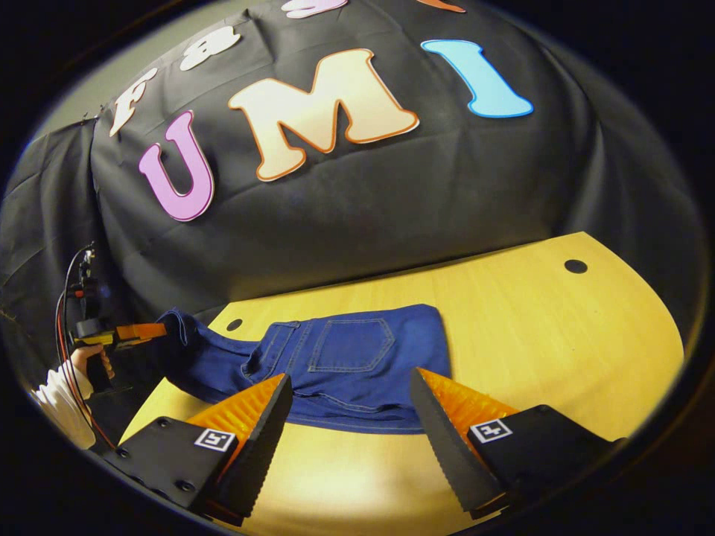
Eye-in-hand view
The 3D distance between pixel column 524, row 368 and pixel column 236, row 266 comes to 69.0 centimetres.
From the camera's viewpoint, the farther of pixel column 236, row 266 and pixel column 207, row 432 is pixel column 236, row 266.
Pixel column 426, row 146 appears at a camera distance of 39.6 centimetres.
